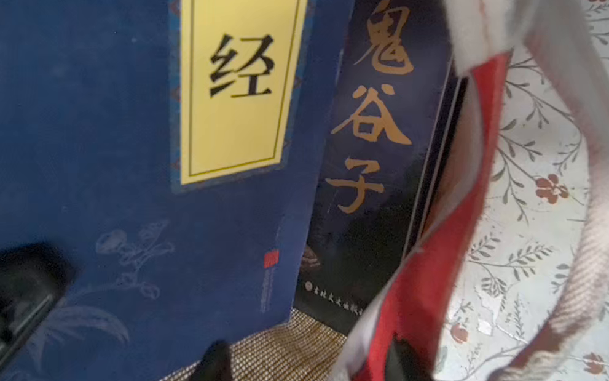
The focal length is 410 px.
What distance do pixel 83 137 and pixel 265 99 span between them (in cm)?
4.2

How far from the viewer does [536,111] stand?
0.281 m

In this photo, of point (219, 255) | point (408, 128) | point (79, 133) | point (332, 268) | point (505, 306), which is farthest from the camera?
point (505, 306)

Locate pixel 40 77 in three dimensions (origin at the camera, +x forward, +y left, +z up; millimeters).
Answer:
(77, 49, 20)

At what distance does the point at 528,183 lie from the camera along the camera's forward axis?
287 millimetres

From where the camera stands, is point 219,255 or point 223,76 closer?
point 223,76

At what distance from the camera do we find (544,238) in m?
0.285

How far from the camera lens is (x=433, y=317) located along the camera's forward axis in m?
0.096

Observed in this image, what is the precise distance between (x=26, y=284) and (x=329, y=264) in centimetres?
18.9

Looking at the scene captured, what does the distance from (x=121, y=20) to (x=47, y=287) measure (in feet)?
0.186

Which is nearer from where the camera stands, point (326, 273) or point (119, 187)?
point (119, 187)

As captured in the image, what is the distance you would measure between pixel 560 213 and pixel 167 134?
0.276 metres

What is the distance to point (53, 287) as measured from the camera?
0.096 m

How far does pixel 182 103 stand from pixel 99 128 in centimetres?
1.8

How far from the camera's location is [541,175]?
0.283 m

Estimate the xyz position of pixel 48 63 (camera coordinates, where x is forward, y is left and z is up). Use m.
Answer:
(0.076, 0.048, 0.022)

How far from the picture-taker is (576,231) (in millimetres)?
276

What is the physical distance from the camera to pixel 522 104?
11.23 inches

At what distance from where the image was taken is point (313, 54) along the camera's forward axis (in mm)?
105

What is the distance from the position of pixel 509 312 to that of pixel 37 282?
293mm

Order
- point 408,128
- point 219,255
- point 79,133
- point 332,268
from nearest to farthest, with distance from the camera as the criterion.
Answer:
point 79,133
point 219,255
point 408,128
point 332,268

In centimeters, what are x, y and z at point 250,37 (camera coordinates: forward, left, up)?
(9.3, 1.3, 3.3)

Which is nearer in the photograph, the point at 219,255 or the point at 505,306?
the point at 219,255
